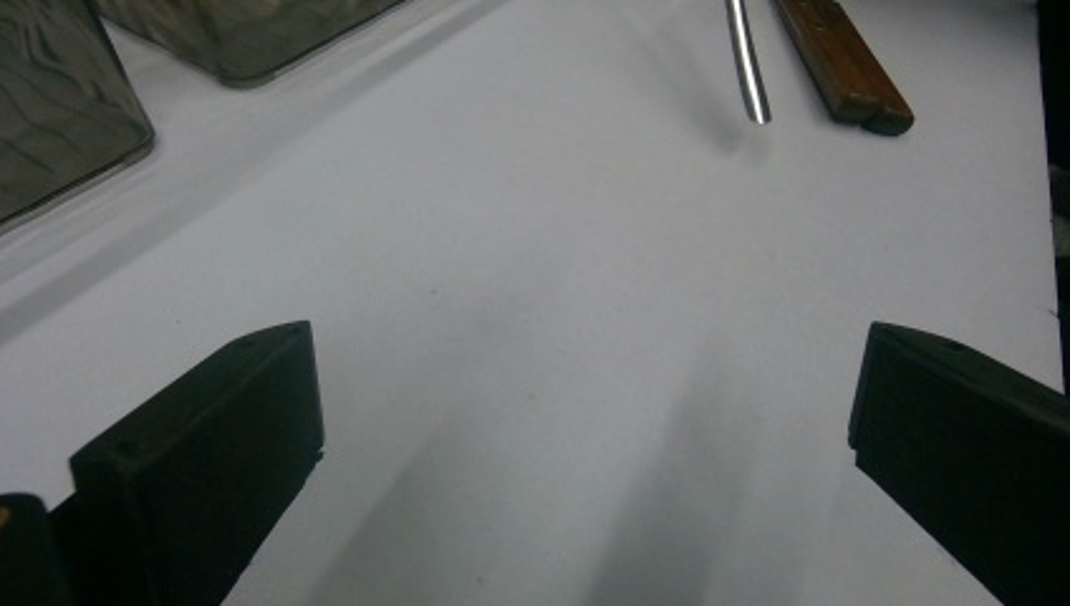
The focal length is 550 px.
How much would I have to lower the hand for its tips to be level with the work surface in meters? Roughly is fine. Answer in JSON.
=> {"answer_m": 0.03}
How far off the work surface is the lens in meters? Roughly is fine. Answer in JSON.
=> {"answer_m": 0.12}
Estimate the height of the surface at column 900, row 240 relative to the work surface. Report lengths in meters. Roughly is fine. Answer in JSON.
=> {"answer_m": 0.00}
